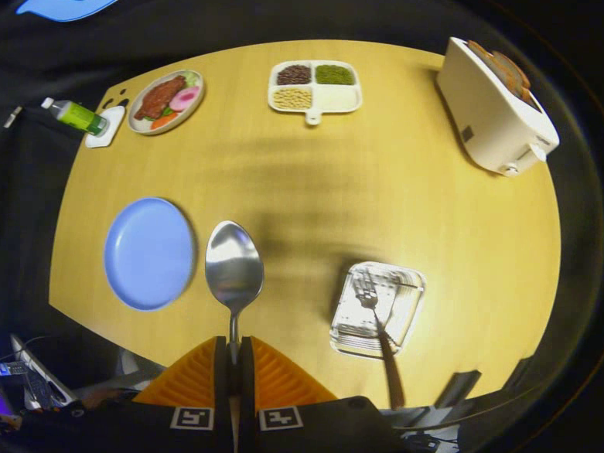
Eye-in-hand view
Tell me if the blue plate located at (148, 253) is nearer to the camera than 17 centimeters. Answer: no
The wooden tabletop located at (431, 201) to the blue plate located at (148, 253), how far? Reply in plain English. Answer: Roughly 44.0 centimeters.
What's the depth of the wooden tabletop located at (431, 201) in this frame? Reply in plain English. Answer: It's about 31.0 centimeters away.
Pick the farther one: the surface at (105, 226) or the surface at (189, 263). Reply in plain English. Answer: The surface at (105, 226) is deeper.
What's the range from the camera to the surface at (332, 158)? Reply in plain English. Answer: The depth is 34.9 centimeters.
